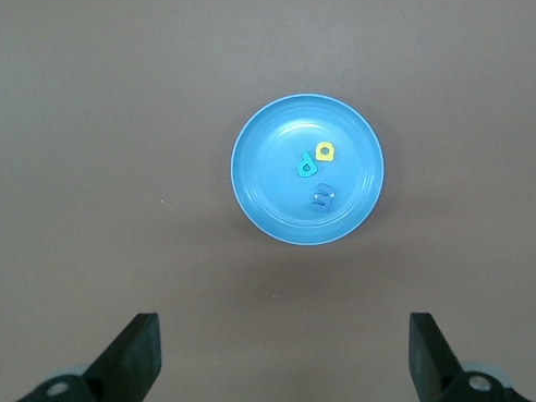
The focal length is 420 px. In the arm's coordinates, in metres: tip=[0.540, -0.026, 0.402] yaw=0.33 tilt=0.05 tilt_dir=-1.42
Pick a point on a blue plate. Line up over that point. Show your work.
Blue plate: at (307, 163)
Where the gripper would land: (307, 167)
Gap right in the image ~ 0.000 m
Gap up in the image ~ 0.005 m
Image right, in the arm's axes = (cos(yaw), sin(yaw)) = (cos(0.33), sin(0.33)) = (0.946, 0.324)
Image up, in the arm's axes = (-sin(yaw), cos(yaw)) = (-0.324, 0.946)
Move = gap right * image right + gap up * image up = 0.000 * (0.946, 0.324) + 0.005 * (-0.324, 0.946) = (-0.002, 0.005) m
New position = tip + move = (0.540, -0.026) + (-0.002, 0.005) = (0.538, -0.021) m
Distance to move = sqrt((-0.002)**2 + 0.005**2) = 0.005 m
Lined up before moving (within 0.02 m)? 0.005 < 0.02, so yes
